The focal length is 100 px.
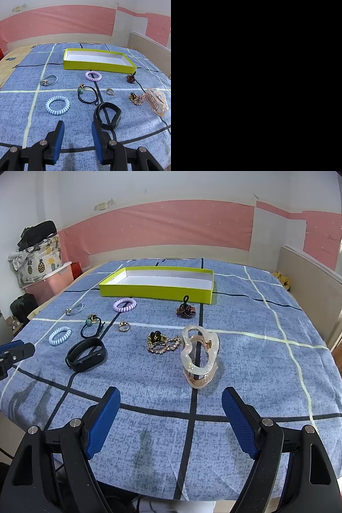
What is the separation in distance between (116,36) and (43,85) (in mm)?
1542

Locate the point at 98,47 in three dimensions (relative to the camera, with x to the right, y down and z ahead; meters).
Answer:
(0.077, -0.224, 0.570)

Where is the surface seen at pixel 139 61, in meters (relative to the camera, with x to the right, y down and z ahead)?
(0.324, -0.153, 0.533)

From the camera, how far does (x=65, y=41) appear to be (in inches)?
56.36

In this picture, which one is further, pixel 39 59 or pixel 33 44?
pixel 33 44

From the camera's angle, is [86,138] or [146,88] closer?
[86,138]

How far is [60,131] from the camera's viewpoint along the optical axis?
0.297 feet

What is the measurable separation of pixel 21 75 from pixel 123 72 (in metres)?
0.373

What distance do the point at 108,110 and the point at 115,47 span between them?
0.537m

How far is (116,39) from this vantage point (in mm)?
1476

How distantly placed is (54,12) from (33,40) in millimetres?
539

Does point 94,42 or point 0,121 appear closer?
point 0,121

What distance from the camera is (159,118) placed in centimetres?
20.7

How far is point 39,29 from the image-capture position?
1.244 meters

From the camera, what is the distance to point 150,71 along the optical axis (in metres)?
0.444

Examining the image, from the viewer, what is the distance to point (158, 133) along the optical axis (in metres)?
0.169

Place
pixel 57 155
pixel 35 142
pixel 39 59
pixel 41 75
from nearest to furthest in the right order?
pixel 57 155 → pixel 35 142 → pixel 41 75 → pixel 39 59

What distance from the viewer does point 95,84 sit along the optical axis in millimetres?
291

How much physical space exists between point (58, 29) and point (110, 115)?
58.82 inches

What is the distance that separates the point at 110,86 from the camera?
291 mm

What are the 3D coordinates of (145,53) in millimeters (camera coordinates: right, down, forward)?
(788, -439, 1126)

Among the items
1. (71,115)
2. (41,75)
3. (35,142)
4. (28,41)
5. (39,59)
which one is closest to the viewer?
(35,142)

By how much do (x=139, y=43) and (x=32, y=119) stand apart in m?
1.525
